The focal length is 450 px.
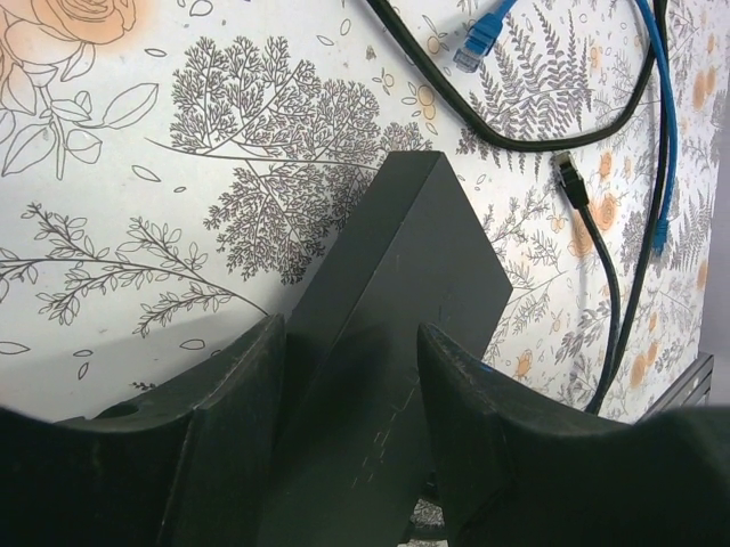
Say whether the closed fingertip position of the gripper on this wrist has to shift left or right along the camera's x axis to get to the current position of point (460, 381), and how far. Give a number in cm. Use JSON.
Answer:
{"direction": "right", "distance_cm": 2.3}

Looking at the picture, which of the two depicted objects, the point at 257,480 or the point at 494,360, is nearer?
the point at 257,480

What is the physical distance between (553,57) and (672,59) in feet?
0.719

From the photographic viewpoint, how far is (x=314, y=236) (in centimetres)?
18.3

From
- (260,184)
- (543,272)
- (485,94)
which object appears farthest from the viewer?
(543,272)

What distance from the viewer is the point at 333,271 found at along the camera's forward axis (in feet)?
0.545

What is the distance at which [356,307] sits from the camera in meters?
0.154

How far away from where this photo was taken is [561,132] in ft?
0.979

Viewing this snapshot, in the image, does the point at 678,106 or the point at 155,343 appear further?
the point at 678,106

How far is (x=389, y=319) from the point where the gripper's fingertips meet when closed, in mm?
21

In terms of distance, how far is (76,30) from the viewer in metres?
0.123

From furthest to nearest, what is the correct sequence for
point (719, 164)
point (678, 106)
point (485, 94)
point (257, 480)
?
point (719, 164) → point (678, 106) → point (485, 94) → point (257, 480)

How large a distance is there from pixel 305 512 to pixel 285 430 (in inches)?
1.33

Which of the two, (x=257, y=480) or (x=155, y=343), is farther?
(x=155, y=343)

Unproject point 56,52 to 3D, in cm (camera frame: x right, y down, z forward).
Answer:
(-8.2, -6.2, 12.1)

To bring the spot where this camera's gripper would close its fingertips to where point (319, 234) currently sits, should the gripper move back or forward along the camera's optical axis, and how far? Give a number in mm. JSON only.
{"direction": "forward", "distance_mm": 35}

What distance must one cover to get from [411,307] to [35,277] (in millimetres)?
122

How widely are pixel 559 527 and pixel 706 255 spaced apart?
2.239 feet

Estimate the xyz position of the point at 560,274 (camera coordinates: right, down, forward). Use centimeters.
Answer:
(14.9, -0.3, 32.4)

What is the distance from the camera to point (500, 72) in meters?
0.247

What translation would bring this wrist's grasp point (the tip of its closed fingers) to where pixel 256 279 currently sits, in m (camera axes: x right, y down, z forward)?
(-0.036, -0.017, 0.020)

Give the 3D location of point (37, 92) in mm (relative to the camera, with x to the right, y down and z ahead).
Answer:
(-86, -50, 119)

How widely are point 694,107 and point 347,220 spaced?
47.9 centimetres

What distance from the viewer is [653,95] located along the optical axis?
1.283 feet

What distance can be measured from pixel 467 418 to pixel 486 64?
0.216 m

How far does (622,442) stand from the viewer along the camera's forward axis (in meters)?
0.040

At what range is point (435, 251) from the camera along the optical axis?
0.581 feet
